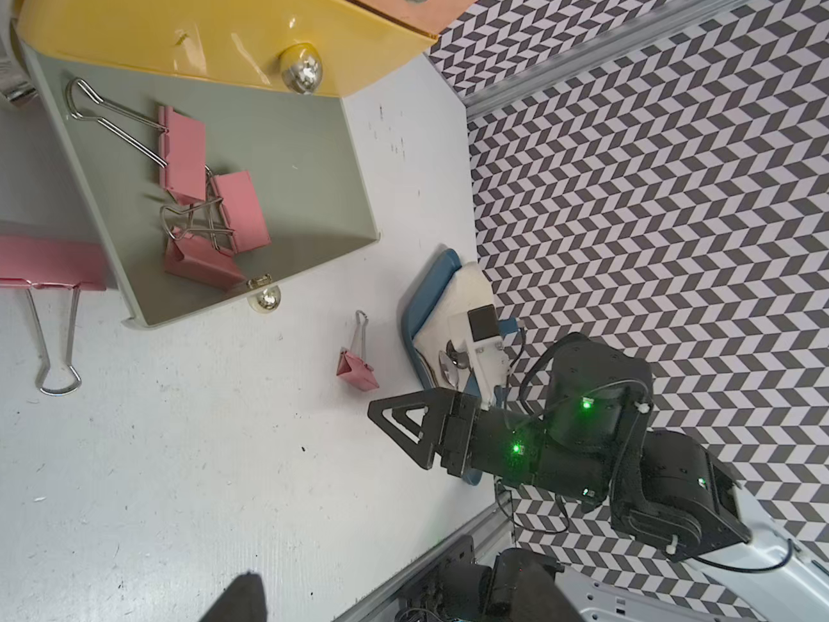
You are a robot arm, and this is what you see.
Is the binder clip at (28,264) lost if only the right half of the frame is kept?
yes
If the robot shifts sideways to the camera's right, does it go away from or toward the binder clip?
away from
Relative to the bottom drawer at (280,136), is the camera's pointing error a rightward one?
yes
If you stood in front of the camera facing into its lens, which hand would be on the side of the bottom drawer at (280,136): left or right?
right
